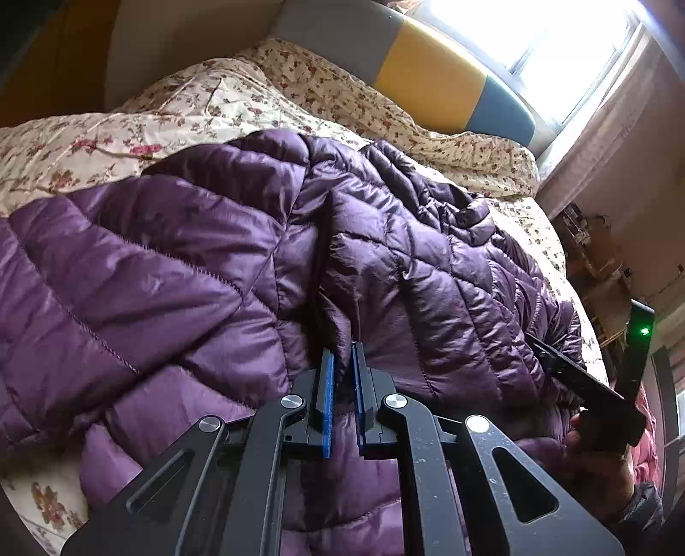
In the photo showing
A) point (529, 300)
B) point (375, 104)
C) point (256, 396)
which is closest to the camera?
point (256, 396)

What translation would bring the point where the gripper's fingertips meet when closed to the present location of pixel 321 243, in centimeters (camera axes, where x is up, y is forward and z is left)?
(5.8, 1.2, 1.0)

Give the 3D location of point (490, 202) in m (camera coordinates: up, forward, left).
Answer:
(0.313, 0.829, -0.550)

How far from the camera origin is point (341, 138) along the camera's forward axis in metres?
0.43

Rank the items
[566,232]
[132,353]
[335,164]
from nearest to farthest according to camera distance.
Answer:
[132,353] < [335,164] < [566,232]

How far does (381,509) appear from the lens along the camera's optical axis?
3.09 inches

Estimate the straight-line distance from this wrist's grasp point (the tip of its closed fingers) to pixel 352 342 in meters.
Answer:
0.02

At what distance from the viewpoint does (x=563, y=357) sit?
15.8cm

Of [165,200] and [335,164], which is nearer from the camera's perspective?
[165,200]

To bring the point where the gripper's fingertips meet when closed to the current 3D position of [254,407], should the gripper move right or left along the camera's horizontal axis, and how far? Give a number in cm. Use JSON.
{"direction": "left", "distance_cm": 3.3}

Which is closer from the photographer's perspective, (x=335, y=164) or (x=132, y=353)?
(x=132, y=353)

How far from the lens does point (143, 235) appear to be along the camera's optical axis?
9.8cm

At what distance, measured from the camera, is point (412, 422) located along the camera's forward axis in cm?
6.5

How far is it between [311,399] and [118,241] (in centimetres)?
11.2

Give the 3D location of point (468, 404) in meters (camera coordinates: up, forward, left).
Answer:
(-0.064, 0.122, -0.069)

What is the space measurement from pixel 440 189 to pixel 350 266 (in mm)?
234

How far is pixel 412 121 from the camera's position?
2.147 ft

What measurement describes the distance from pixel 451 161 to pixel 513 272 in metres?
0.71

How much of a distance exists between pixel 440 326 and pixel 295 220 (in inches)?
3.90

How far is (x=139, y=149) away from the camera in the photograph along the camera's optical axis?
6.04 inches

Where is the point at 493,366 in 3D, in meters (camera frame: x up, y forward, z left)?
(-0.046, 0.130, -0.088)

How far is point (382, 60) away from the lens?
1.879ft

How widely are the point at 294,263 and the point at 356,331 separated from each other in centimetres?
4.6

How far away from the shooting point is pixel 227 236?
0.11 meters

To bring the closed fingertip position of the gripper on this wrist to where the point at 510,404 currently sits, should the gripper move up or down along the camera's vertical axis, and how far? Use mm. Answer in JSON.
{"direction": "down", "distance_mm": 39}

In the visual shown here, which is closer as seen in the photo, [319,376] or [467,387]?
[319,376]

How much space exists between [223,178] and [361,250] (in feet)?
0.29
